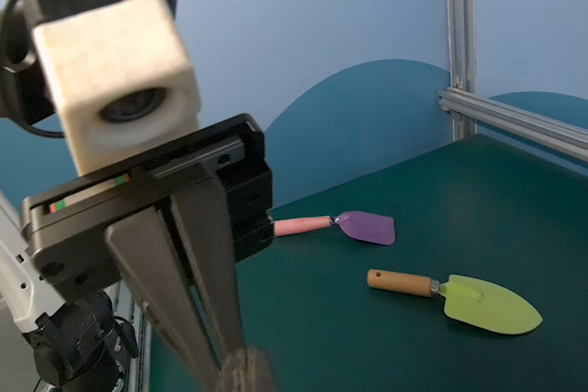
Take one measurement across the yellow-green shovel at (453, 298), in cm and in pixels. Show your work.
Physical size: about 5.4 cm
Opposite edges: (448, 316), (461, 276)
Size in the image = sqrt((461 - 448)^2 + (316 - 276)^2) = 42 px
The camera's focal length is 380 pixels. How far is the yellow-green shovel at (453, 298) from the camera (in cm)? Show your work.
Depth = focal length * physical size / size in the image = 380 * 5.4 / 42 = 48.9 cm
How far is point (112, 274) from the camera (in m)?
0.14
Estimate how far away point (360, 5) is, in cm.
72.2
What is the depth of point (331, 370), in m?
0.44
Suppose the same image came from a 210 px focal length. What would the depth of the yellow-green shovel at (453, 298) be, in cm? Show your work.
Depth = focal length * physical size / size in the image = 210 * 5.4 / 42 = 27.0 cm
